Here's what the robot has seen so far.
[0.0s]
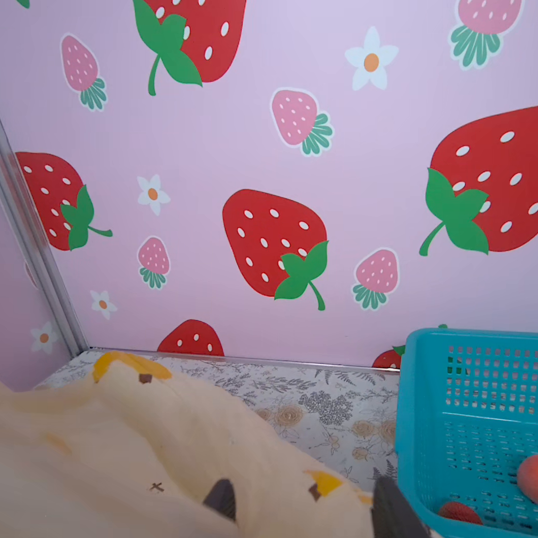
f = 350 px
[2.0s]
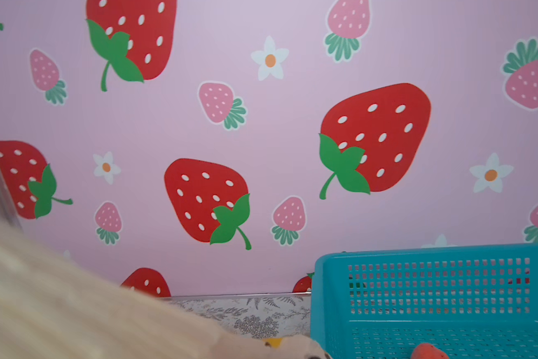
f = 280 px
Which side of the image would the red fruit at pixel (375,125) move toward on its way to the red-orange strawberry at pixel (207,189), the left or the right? left
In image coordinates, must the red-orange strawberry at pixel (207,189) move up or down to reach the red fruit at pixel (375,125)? up
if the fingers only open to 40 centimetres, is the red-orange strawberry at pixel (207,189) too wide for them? nope
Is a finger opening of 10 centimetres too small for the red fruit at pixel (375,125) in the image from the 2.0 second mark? yep
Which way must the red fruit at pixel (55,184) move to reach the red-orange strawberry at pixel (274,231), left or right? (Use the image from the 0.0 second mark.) right
